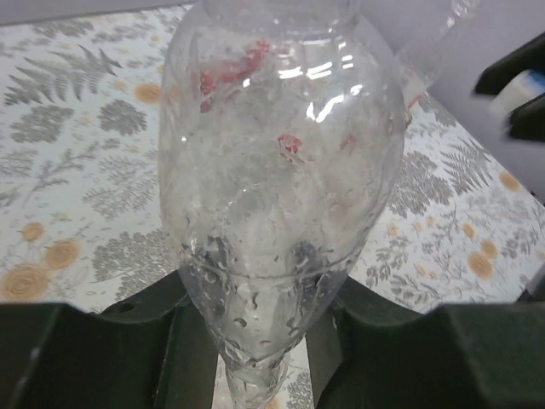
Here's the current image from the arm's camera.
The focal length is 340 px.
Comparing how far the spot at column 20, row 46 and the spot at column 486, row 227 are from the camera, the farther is the spot at column 486, row 227.
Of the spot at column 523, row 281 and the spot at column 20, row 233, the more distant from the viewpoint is the spot at column 523, row 281.
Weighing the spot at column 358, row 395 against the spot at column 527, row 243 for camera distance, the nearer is the spot at column 358, row 395.
